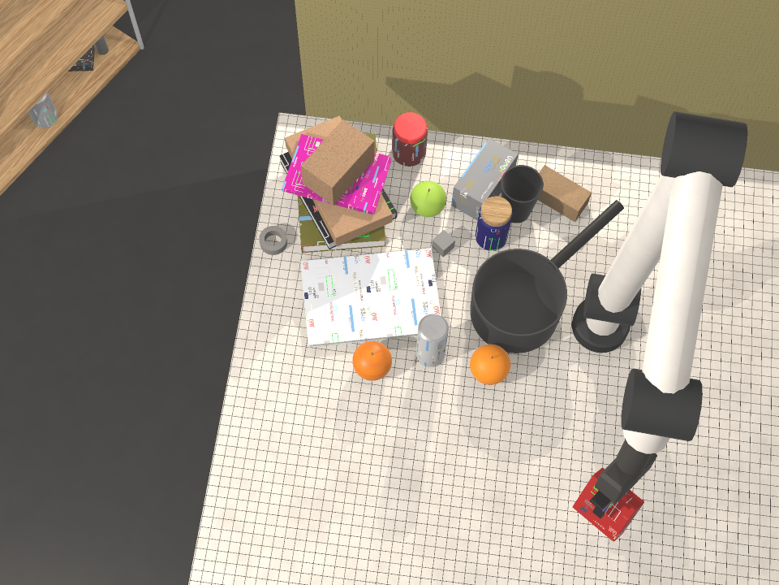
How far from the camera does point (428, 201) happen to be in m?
2.296

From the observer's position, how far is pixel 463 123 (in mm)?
2889

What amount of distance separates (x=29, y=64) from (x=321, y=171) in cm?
121.6

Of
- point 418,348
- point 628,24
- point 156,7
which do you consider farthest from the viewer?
point 156,7

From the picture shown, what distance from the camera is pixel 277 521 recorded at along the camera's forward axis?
6.945 feet

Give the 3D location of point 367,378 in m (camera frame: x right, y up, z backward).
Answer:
(-0.038, -0.153, -2.181)

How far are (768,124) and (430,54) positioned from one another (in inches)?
30.37

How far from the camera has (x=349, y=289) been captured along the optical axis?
7.463 feet

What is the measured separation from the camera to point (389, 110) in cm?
287.9

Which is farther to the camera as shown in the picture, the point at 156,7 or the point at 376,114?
the point at 156,7

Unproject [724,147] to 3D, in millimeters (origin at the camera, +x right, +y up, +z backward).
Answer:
(395, 171, -1445)

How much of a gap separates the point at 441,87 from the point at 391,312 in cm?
71.5

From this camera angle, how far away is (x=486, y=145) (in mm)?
2325

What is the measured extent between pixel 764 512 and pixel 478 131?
1179mm

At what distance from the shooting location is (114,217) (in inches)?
122.66

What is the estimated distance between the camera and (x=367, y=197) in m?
2.257

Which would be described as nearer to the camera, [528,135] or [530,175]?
[530,175]
